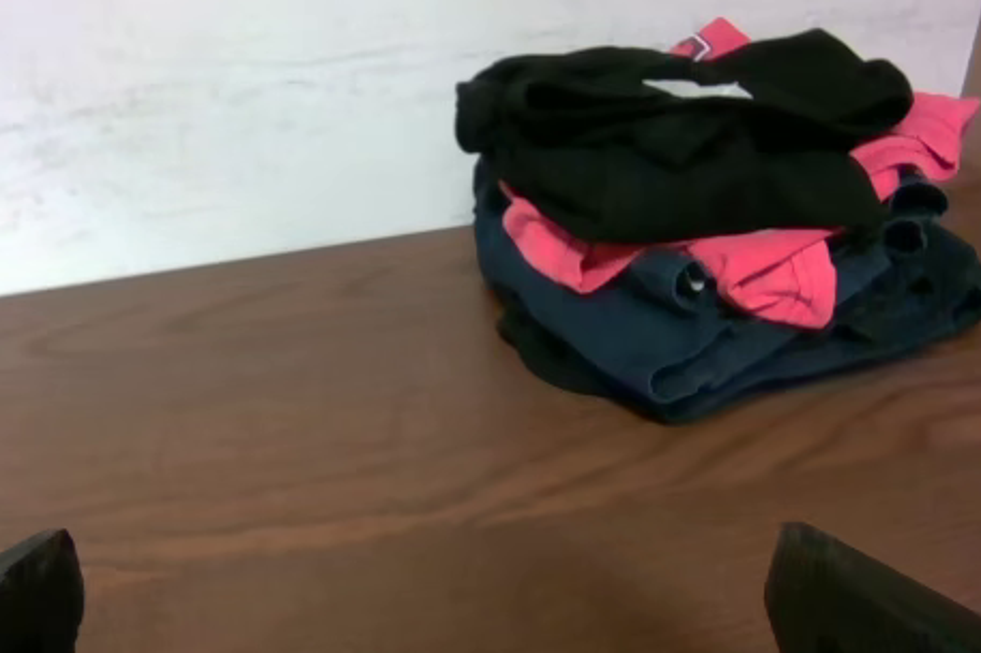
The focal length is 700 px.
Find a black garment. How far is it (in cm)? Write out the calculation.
Location: (647, 164)
Edge pixels: (483, 155), (894, 124)
Size in the image = sqrt((894 - 483)^2 + (155 - 124)^2) = 412 px
Actual size ≈ 21.5 cm
Depth = focal length * actual size / size in the image = 700 * 21.5 / 412 = 36.5 cm
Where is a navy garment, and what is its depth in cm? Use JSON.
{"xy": [647, 344], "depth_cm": 34.6}
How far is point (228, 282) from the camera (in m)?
0.58
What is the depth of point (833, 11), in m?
0.56
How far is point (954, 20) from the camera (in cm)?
57.7
